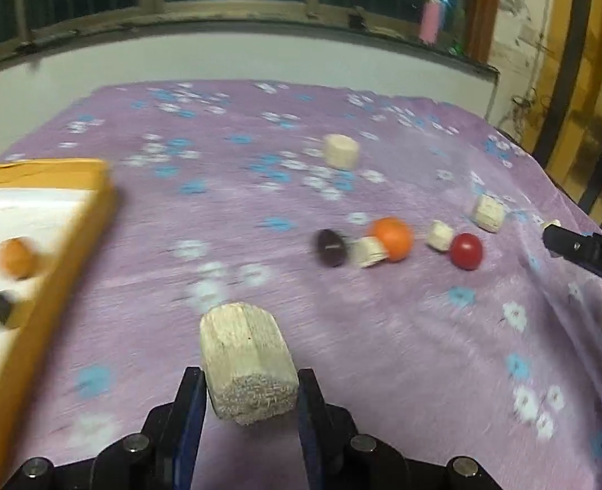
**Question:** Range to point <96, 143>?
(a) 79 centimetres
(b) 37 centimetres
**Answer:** b

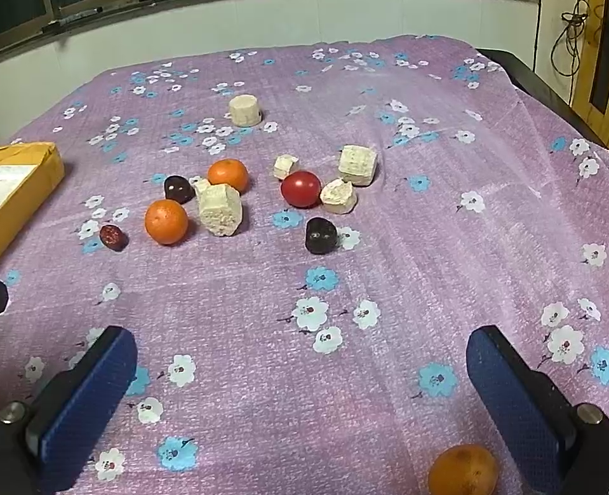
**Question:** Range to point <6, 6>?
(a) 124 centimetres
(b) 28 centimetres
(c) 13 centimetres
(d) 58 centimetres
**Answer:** a

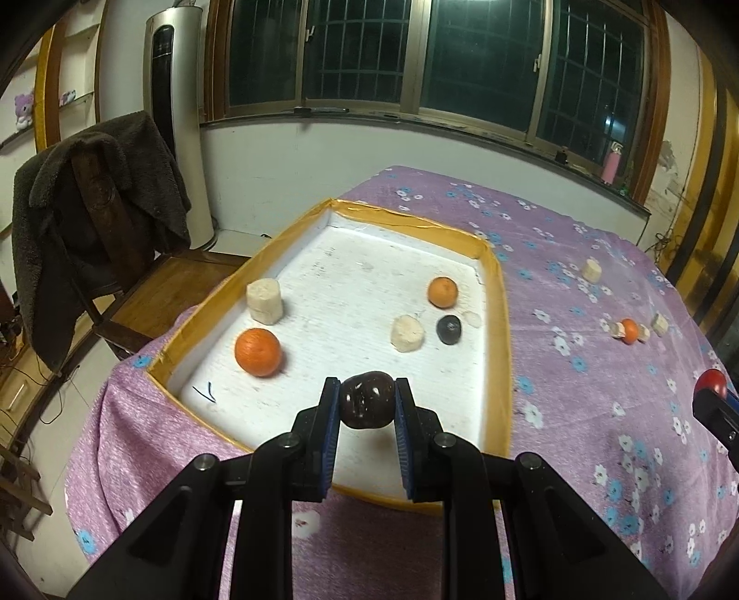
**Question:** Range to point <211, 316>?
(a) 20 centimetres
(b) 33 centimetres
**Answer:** a

